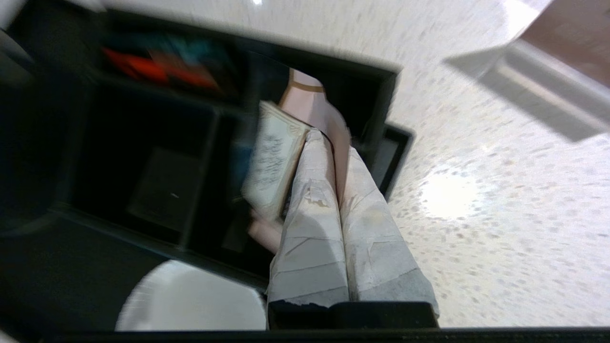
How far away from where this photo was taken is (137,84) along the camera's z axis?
0.177 meters

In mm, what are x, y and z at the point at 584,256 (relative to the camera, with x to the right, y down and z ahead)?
(181, 55, 197)

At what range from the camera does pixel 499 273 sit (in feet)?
0.655

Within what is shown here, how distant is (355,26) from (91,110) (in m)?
0.202

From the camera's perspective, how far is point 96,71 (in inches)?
6.86

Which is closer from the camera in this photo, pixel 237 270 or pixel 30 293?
pixel 237 270

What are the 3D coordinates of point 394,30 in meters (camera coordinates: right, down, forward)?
(0.072, -0.116, 0.249)

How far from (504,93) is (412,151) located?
3.26 inches

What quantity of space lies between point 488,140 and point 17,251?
1.206 feet

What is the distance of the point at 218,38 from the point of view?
0.518ft

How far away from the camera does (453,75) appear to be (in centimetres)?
23.5

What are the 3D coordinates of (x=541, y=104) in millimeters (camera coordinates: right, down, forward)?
(173, -50, 223)

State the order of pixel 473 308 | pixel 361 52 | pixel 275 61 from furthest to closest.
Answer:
pixel 361 52
pixel 473 308
pixel 275 61

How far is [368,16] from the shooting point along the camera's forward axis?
255 mm

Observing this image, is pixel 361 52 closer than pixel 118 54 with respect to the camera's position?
No

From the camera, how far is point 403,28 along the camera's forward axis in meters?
0.249

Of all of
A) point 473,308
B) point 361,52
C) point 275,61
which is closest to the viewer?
point 275,61

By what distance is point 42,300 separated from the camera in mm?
226

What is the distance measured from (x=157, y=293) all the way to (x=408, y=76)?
0.244 m

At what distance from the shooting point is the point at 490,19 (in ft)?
0.796

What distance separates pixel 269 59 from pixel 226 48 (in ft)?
0.081

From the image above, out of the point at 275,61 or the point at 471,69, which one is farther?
the point at 471,69

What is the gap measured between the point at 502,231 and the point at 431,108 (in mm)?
99
